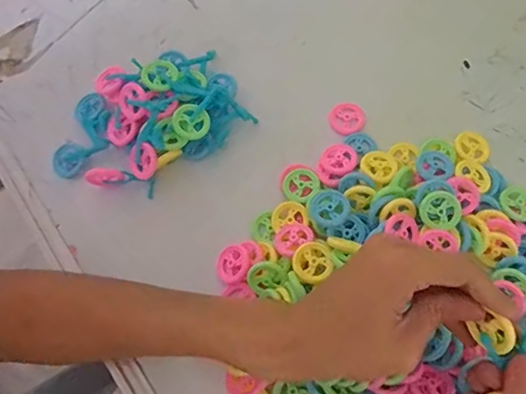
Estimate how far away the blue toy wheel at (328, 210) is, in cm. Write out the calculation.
Opposite edges: (310, 220), (347, 199)
Actual size: about 3.2 cm
Size in the image = sqrt((347 - 310)^2 + (220 - 199)^2) = 43 px
Focal length: about 480 px
Depth = focal length * actual size / size in the image = 480 * 3.2 / 43 = 35.7 cm
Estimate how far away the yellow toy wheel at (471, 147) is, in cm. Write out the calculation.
Opposite edges: (453, 147), (489, 147)
Actual size: about 3.0 cm
Size in the image = 489 - 453 = 36 px
Depth = focal length * actual size / size in the image = 480 * 3.0 / 36 = 40.0 cm
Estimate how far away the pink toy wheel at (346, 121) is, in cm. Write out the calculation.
Opposite edges: (327, 119), (366, 119)
Actual size: about 3.3 cm
Size in the image = 366 - 327 = 39 px
Depth = focal length * actual size / size in the image = 480 * 3.3 / 39 = 40.6 cm
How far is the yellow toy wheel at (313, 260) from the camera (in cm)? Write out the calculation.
Opposite edges: (295, 273), (329, 249)
Actual size: about 3.0 cm
Size in the image = sqrt((329 - 295)^2 + (273 - 249)^2) = 42 px
Depth = focal length * actual size / size in the image = 480 * 3.0 / 42 = 34.3 cm
